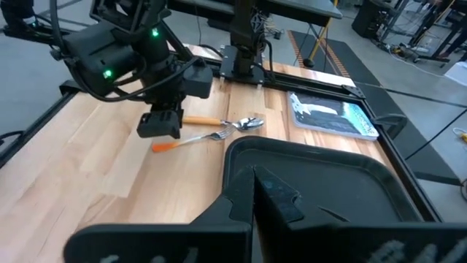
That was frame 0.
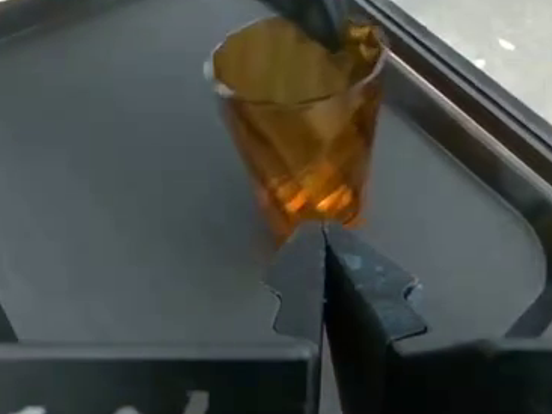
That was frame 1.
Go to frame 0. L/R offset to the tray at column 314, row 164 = right by 16.6 cm
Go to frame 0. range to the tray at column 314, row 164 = 50.8 cm
